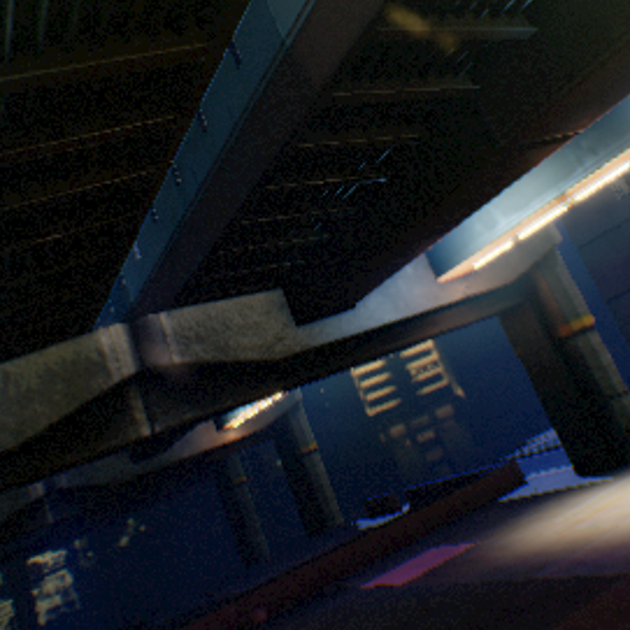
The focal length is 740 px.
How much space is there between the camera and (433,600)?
64.4 ft

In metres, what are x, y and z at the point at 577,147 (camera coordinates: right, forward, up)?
(6.65, 18.44, 4.35)

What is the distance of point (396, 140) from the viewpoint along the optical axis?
14.6 meters

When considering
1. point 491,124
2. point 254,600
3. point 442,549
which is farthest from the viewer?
point 254,600

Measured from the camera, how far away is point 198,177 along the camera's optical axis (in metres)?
16.9

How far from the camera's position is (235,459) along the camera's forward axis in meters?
63.8

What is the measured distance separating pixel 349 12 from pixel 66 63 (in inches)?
169

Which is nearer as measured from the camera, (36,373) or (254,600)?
(36,373)

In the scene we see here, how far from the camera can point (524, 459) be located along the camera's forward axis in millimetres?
44951

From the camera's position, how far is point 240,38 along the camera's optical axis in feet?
44.0

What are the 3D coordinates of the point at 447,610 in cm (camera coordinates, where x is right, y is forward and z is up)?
(293, 1824, -625)

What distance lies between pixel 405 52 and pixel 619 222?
92.5ft

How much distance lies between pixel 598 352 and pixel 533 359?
2.30 metres

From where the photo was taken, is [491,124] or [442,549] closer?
[491,124]

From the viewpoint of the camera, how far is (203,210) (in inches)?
679

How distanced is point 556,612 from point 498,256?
13793 mm

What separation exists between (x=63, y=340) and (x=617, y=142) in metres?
14.7

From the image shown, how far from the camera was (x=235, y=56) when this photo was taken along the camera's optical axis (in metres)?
13.7

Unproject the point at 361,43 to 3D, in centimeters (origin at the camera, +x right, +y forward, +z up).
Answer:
(70, 1055, 411)

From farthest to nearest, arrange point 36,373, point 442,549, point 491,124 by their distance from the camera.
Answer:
point 442,549 > point 36,373 > point 491,124

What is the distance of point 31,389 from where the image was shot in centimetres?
1908

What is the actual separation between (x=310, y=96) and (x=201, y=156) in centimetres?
519
